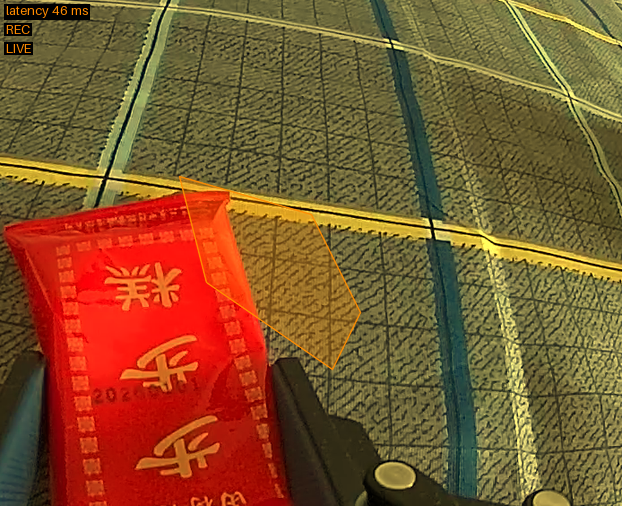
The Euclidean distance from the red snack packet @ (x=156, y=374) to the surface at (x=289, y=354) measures 3.8 centimetres.
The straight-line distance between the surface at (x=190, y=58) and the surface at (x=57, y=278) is 12.1 centimetres.
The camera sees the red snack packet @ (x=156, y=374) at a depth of 10.9 centimetres.
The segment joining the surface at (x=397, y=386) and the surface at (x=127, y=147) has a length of 10.8 centimetres.
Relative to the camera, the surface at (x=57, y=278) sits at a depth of 11.4 centimetres.
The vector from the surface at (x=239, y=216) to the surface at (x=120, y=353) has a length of 6.2 centimetres.
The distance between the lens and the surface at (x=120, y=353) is 10.9 centimetres.
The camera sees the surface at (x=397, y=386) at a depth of 13.8 centimetres.
